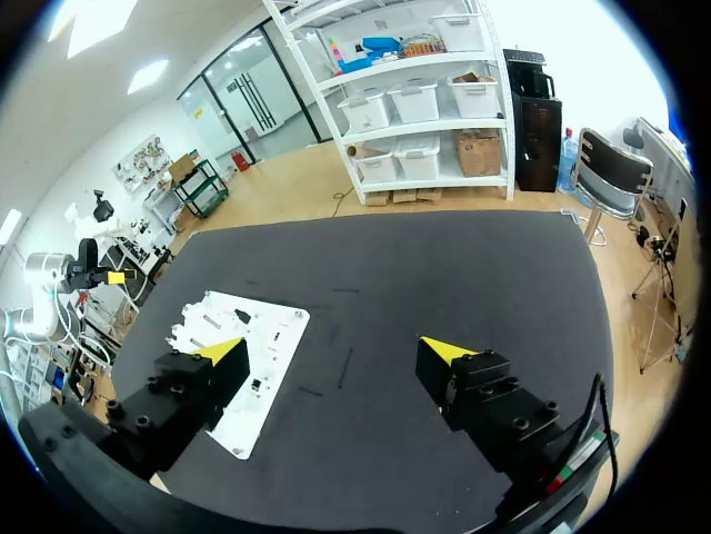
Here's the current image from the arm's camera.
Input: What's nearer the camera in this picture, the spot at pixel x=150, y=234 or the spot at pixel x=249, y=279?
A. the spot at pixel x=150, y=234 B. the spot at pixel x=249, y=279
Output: B
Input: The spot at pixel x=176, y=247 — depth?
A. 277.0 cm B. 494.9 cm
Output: A
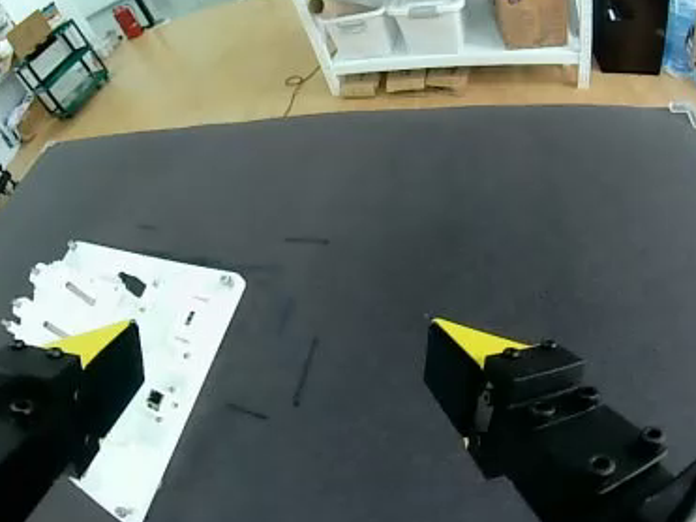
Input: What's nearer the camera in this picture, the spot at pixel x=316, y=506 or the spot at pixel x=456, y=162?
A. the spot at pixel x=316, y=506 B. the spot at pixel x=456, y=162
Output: A
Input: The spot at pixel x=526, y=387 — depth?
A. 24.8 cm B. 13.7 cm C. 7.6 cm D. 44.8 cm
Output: C
